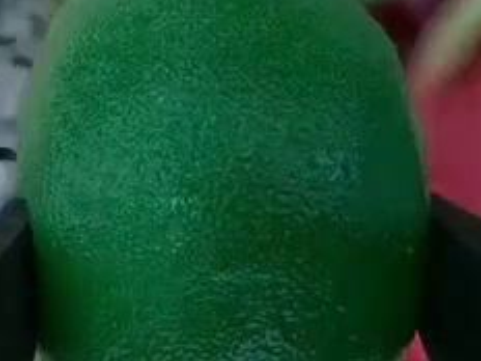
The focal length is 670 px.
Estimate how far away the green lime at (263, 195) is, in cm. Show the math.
Real size ~ 5.4 cm
Opposite edges: (33, 229), (423, 173)
Size in pixels = sqrt((423 - 33)**2 + (229 - 173)**2) = 394 px
Depth = focal length * real size / size in pixels = 670 * 5.4 / 394 = 9.2 cm
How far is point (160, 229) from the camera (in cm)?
8.6
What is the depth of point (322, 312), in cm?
8.5
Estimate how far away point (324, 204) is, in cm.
8.5
